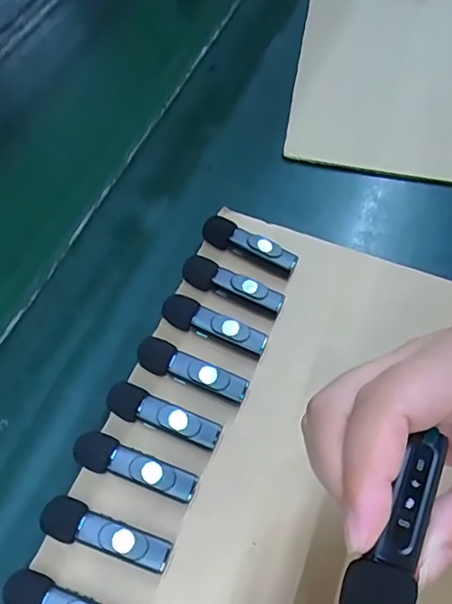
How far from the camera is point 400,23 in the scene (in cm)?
61.8

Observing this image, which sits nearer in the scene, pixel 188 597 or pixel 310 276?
pixel 188 597

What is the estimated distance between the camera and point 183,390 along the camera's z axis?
30.2 centimetres

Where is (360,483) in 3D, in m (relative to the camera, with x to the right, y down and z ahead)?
(0.039, 0.053, 0.157)

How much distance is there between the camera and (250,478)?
0.926 ft

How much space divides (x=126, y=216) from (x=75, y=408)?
0.478 ft

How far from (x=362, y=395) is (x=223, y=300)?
0.179 metres

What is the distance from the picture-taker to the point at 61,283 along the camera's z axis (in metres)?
0.355

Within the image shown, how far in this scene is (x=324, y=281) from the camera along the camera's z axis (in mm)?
353

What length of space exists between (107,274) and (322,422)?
0.691 feet

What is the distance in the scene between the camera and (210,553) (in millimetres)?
263

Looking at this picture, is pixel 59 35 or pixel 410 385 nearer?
pixel 410 385

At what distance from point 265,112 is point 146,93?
124 millimetres

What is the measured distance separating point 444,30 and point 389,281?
0.405 m

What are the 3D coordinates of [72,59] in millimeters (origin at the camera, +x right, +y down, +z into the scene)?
(-149, -235, 541)

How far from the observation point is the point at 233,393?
0.299m

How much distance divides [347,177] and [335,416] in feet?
0.881

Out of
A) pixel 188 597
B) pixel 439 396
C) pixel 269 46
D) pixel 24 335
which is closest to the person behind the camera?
pixel 439 396

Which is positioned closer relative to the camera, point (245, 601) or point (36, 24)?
point (245, 601)

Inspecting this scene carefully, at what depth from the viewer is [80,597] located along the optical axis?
240mm

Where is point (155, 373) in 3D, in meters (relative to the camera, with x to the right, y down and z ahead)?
(-0.040, 0.041, 0.306)

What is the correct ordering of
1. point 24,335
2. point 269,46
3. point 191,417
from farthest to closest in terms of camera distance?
point 269,46 → point 24,335 → point 191,417

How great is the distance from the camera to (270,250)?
13.72 inches
